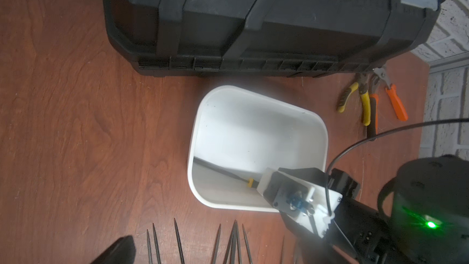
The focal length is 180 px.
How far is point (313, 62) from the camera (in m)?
0.251
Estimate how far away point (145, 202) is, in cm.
28.5
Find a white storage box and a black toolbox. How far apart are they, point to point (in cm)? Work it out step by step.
White storage box: at (253, 132), depth ≈ 34.5 cm
Black toolbox: at (267, 23), depth ≈ 16.5 cm
Difference in the image plane ≈ 9.1 cm
Depth difference = 34.5 − 16.5 = 18.0 cm
Straight-line distance = √(difference in the image plane² + depth difference²) = √(9.1² + 18.0²) = 20.2 cm
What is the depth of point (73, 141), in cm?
25.2
